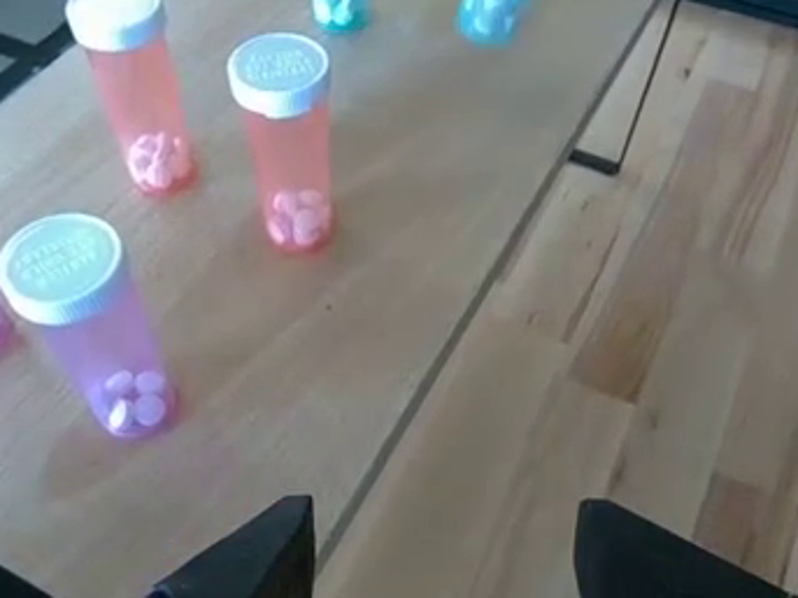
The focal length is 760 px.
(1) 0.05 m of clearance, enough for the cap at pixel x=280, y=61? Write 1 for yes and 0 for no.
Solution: 1
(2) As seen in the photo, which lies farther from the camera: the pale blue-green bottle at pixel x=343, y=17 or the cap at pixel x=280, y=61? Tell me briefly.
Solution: The pale blue-green bottle is more distant.
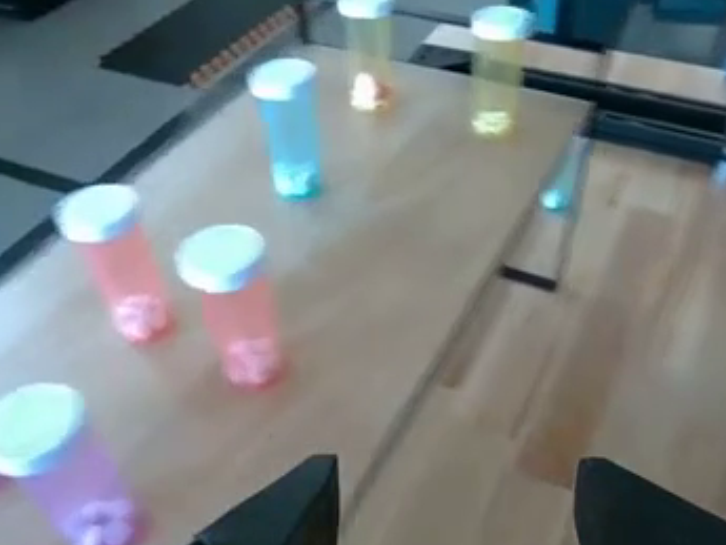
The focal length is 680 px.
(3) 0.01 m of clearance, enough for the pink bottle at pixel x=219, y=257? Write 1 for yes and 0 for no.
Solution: 0
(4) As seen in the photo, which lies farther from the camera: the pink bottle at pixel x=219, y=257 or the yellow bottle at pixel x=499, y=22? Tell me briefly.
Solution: The yellow bottle is more distant.
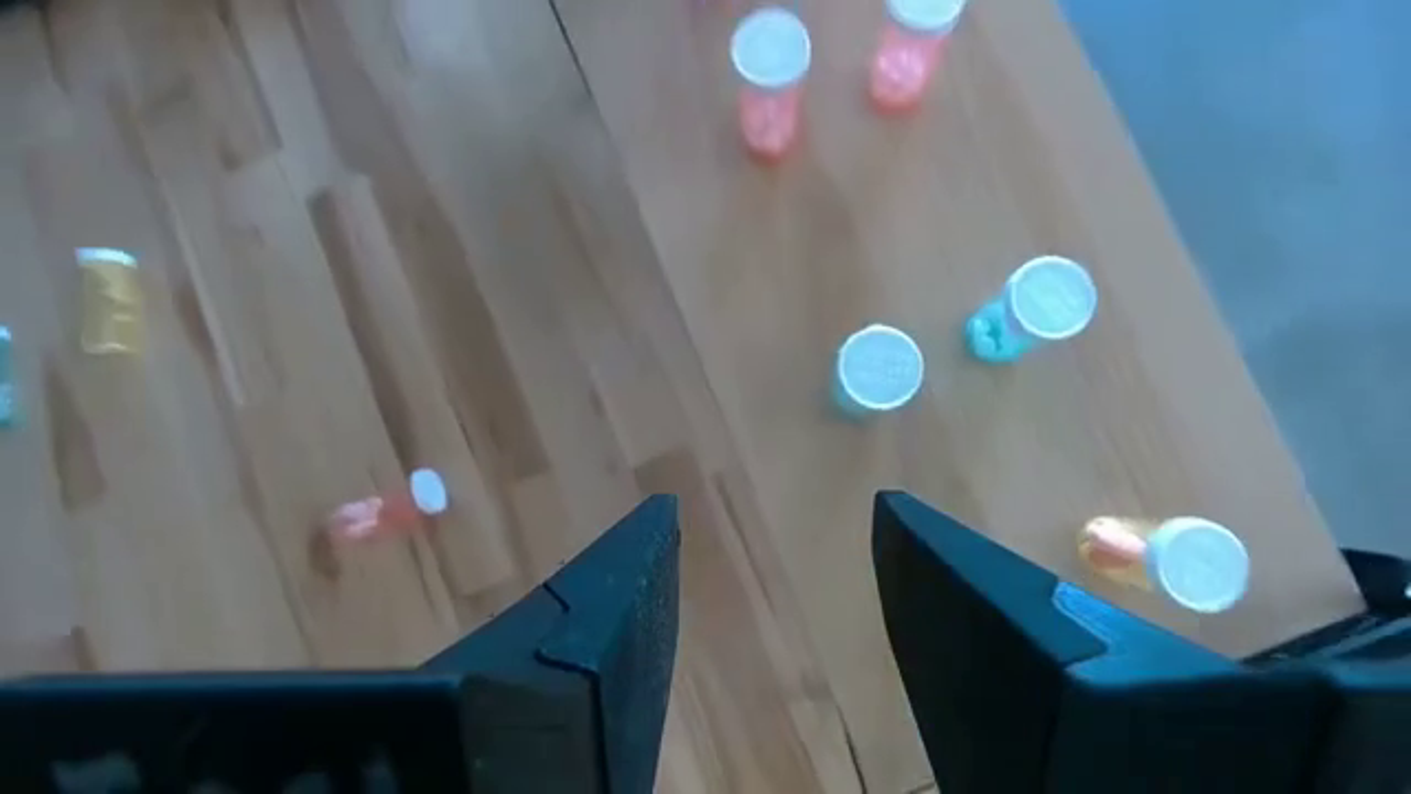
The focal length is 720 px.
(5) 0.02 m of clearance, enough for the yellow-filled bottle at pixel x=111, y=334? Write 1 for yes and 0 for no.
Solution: 0
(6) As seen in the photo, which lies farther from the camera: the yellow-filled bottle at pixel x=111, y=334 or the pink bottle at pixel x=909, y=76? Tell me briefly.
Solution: The yellow-filled bottle is more distant.
